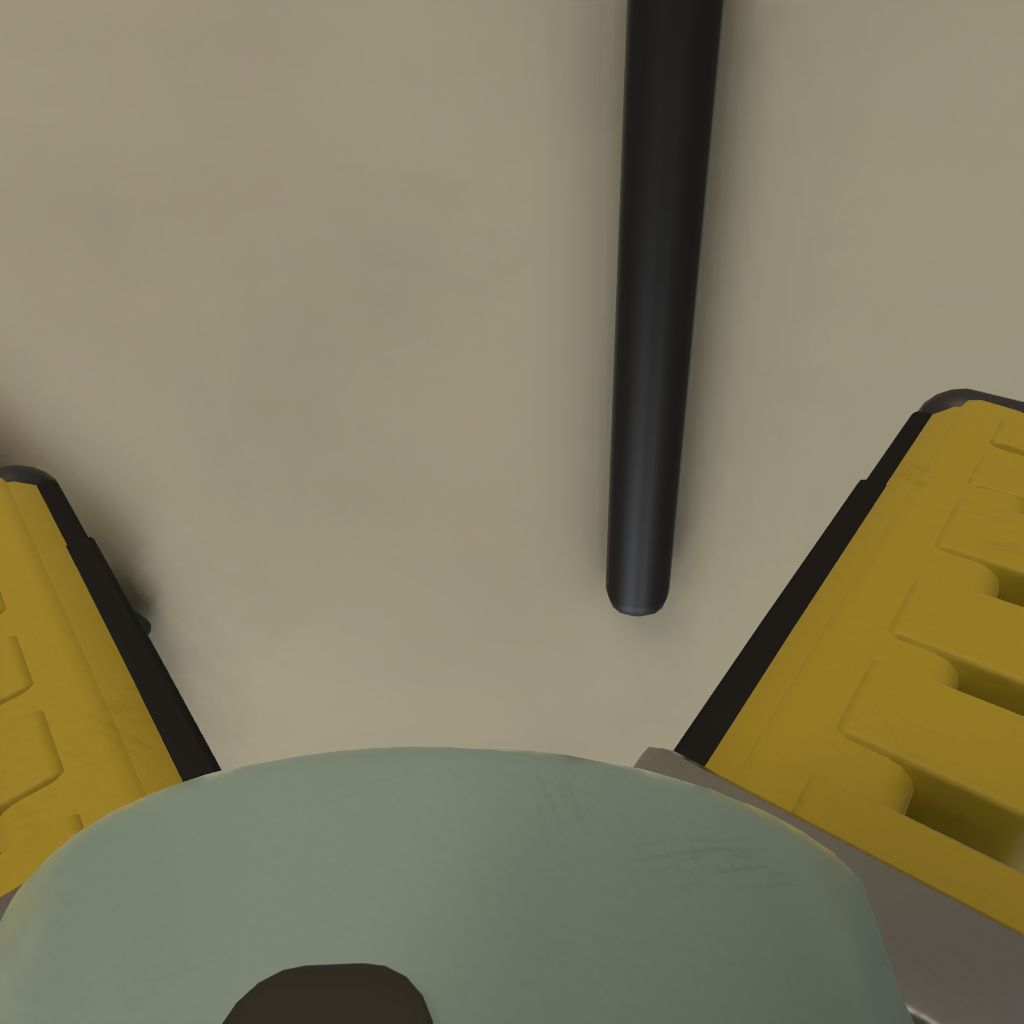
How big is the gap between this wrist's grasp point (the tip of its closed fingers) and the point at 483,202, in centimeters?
9.8

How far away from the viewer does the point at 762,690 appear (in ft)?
0.231

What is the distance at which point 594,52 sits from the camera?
167 mm

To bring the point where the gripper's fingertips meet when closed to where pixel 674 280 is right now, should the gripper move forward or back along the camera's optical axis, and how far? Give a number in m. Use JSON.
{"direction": "forward", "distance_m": 0.057}

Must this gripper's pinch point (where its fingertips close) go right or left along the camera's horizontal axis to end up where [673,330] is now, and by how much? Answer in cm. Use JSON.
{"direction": "right", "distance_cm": 4.0}

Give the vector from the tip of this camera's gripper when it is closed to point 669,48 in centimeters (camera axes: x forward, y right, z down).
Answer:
(3.2, 3.3, -8.6)

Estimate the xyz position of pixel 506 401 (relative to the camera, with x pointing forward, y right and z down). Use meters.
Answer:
(0.214, -0.001, -0.029)

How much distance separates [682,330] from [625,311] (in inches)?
0.53

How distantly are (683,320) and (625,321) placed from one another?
0.042 ft

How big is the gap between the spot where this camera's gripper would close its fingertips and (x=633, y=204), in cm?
8.7

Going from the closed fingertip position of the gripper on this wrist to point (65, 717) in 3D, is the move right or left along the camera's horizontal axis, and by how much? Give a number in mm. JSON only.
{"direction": "left", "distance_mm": 36}

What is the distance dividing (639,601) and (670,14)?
139 mm

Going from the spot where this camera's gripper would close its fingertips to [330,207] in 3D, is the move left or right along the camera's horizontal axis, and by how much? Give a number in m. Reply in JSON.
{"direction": "left", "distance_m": 0.038}

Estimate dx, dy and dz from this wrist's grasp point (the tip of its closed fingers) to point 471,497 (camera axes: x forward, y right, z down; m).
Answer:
(0.113, -0.007, -0.005)

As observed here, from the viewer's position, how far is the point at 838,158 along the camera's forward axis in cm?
17.5

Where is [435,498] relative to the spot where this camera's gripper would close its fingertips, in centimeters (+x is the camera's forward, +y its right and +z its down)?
(11.4, -1.8, -0.4)

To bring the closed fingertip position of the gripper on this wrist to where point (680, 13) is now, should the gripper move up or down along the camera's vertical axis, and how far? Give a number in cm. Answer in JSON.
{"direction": "up", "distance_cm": 9.1}

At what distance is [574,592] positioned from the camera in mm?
248

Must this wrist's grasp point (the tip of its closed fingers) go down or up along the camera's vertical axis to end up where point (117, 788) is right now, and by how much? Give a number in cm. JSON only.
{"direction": "down", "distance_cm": 2.2}

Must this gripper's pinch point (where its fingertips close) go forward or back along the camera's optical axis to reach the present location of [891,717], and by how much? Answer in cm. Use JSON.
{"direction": "back", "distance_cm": 5.4}
